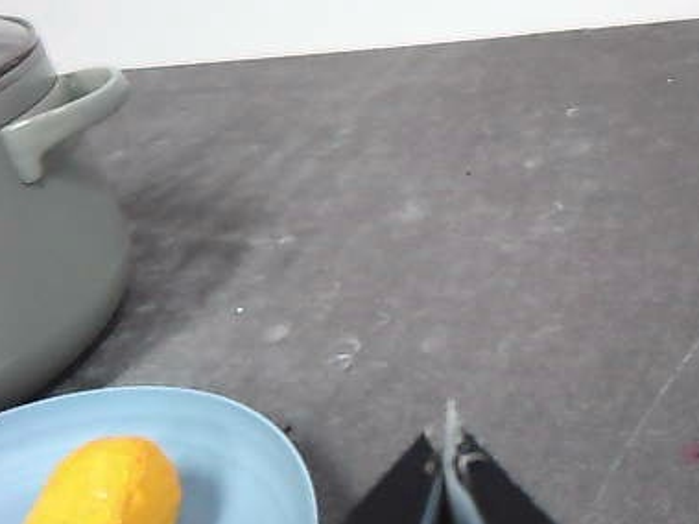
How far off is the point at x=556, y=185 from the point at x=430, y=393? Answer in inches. about 7.7 inches
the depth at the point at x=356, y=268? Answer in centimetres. about 44.6 centimetres
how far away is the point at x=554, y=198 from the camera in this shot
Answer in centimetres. about 46.9 centimetres
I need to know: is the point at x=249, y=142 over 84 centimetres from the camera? no
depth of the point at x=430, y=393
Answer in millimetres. about 341 millimetres
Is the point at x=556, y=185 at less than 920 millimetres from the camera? yes
